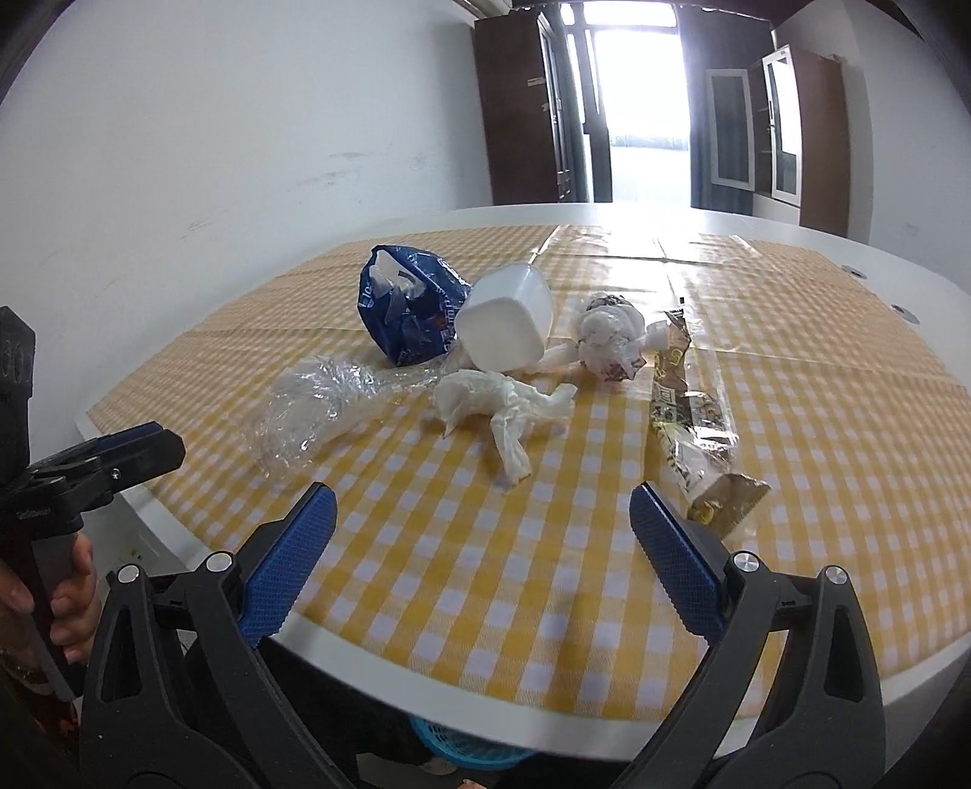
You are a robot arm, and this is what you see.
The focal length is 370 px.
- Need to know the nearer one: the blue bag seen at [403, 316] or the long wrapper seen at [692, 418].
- The long wrapper is in front.
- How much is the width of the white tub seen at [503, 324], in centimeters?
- Maybe 7.3 cm.
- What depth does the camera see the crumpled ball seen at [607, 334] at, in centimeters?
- Around 22.5 cm.
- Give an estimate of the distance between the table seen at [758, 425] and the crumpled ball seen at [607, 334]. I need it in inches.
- They're about 4.7 in apart.
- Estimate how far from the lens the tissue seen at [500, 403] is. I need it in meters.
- The depth is 0.206 m.
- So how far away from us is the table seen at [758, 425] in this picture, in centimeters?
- Maybe 18.9 cm.
